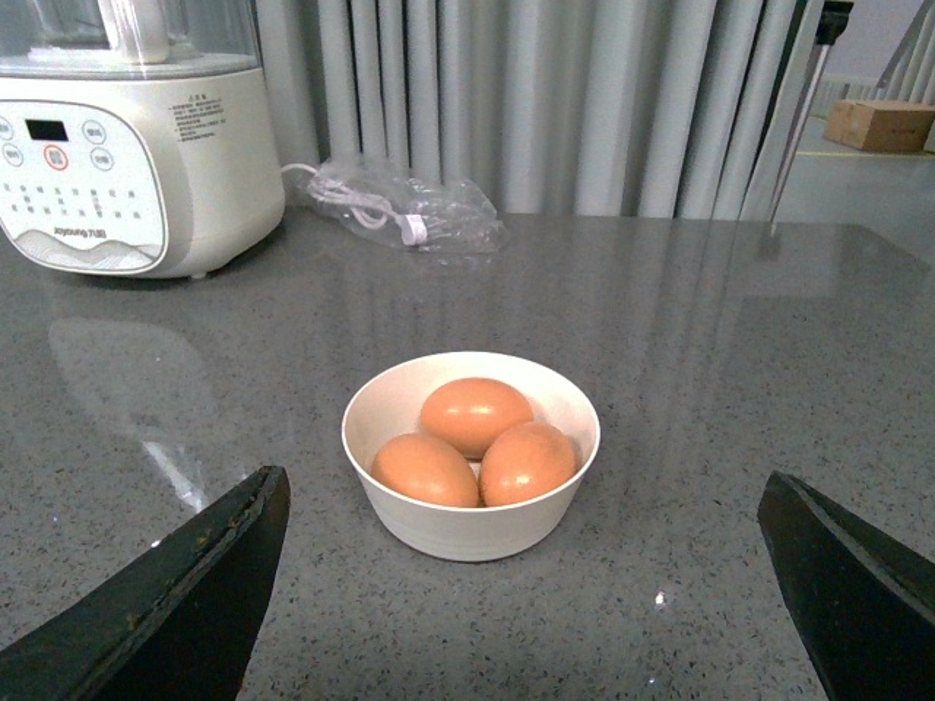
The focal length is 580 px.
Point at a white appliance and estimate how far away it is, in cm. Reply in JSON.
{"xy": [140, 164], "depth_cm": 42.8}
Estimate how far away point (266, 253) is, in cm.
57.4
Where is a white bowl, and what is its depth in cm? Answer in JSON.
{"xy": [382, 412], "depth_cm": 29.5}
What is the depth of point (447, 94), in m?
0.648
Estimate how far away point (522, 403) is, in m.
0.297
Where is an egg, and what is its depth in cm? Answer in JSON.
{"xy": [531, 459], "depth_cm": 25.3}
